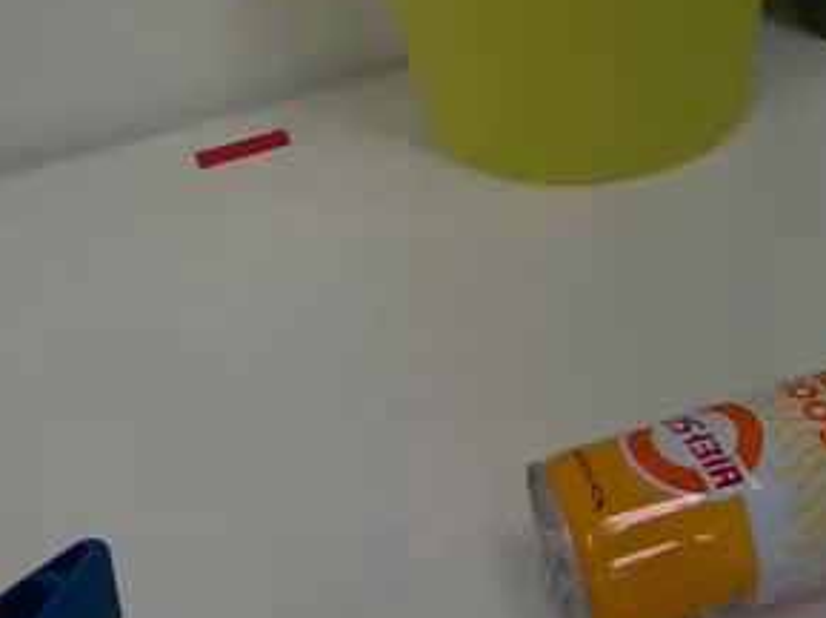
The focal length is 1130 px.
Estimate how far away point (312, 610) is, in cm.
31.9
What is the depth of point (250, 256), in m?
0.473
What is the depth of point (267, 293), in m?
0.450
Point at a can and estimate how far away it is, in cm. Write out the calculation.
Pixel: (815, 482)
Edges: (763, 395), (825, 585)
Size in the image = √((825 - 763)² + (585 - 395)²) = 200 px
True size ≈ 5.1 cm
Depth = focal length · true size / size in the image = 1130 · 5.1 / 200 = 28.8 cm
